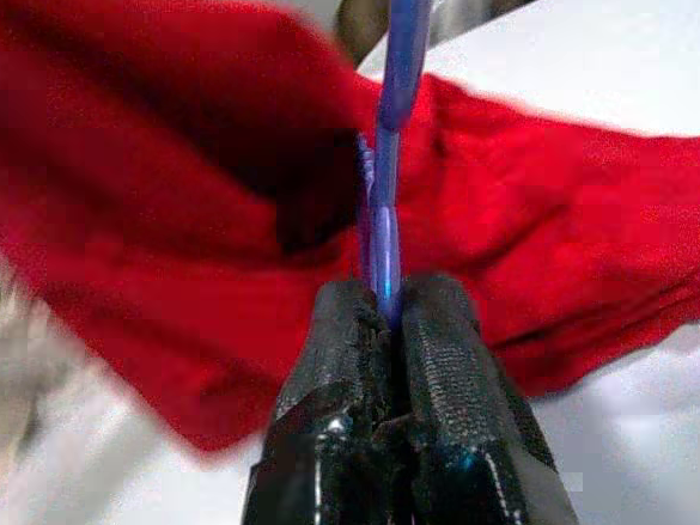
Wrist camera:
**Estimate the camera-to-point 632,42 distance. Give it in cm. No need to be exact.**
I'd say 39 cm.

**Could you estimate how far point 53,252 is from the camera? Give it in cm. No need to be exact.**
15 cm or so.

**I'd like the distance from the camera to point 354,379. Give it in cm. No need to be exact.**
Close to 6 cm.

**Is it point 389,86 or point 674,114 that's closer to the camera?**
Point 389,86 is nearer.

